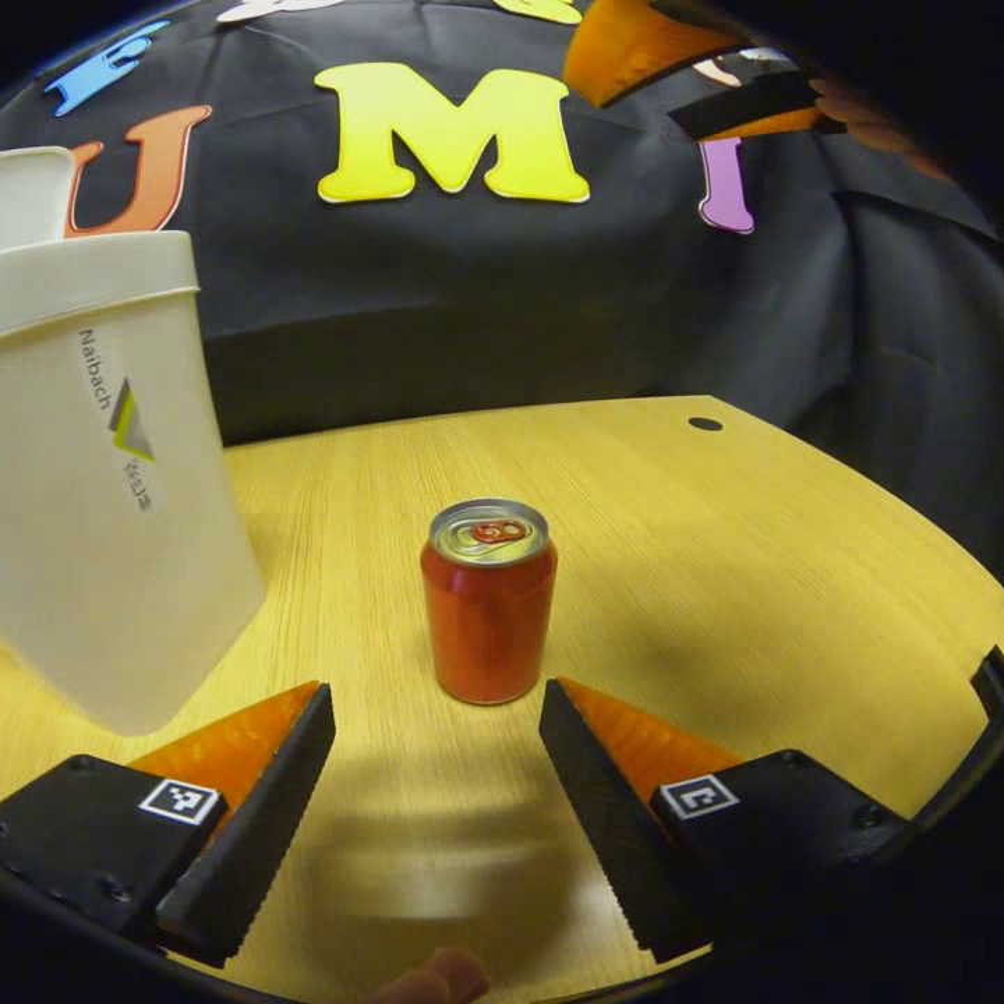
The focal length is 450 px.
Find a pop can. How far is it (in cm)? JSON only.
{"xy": [488, 600], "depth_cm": 17.6}
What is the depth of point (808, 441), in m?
0.587
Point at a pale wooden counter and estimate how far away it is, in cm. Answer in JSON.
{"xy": [753, 558], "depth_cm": 32.1}
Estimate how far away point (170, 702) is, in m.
0.206
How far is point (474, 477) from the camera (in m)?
0.464
